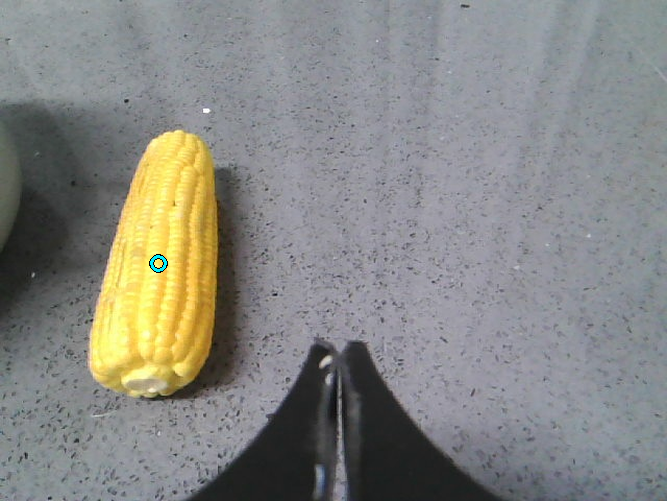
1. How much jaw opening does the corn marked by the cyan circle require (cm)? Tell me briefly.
Best guess: 5.1 centimetres.
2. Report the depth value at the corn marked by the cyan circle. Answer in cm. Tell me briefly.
Looks like 23.0 centimetres.
